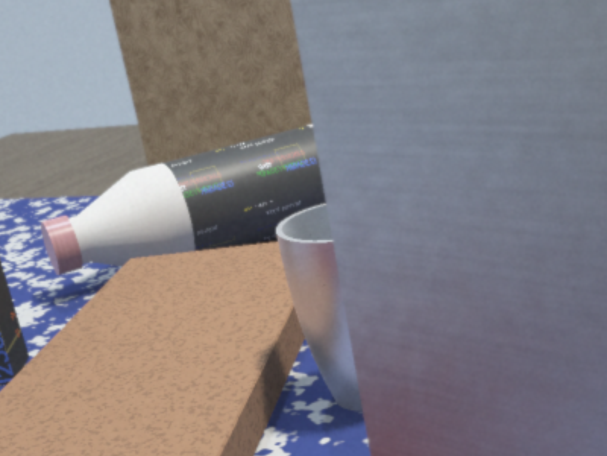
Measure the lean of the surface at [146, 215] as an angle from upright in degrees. 20
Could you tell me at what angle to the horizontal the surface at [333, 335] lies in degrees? 82
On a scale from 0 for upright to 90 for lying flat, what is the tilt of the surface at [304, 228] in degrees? 1
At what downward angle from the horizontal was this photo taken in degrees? 16
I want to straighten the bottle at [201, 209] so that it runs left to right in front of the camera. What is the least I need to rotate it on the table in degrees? 25
